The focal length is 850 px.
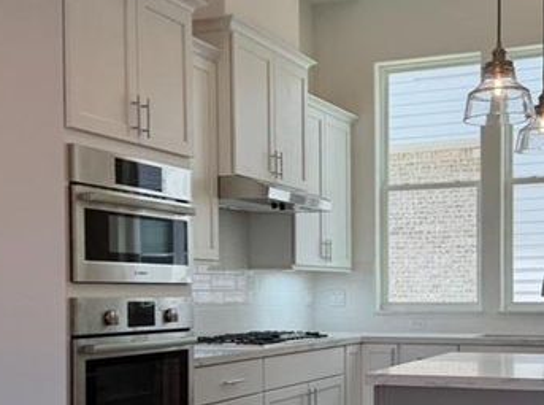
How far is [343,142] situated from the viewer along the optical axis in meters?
5.94

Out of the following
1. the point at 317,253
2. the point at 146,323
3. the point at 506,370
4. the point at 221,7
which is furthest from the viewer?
the point at 317,253

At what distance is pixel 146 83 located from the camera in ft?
11.4

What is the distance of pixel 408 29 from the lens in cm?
601

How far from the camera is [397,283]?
5913mm

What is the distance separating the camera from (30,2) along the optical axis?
10.3 ft

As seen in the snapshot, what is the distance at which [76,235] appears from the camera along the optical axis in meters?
3.03

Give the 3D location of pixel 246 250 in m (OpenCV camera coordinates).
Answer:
(-0.15, 0.30, 5.32)

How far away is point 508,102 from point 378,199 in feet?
9.43

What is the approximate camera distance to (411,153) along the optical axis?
19.6 ft

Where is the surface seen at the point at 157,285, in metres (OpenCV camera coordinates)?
(-0.44, 0.33, 3.38)

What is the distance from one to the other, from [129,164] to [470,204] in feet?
10.1

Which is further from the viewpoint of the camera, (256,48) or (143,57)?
(256,48)

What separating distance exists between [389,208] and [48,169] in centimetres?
336

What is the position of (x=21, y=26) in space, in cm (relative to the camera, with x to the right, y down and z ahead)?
(-86, -60, 315)

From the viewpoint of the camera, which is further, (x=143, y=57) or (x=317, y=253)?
(x=317, y=253)

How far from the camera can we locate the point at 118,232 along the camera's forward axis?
3211mm

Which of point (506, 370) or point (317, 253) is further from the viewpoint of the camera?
point (317, 253)

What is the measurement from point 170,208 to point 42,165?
1.91 feet

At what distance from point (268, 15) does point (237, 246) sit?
1.36 meters

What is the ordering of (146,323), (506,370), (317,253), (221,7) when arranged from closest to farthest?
(506,370), (146,323), (221,7), (317,253)

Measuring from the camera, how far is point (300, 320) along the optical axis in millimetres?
5915

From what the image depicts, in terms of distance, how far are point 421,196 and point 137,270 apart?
3.07m
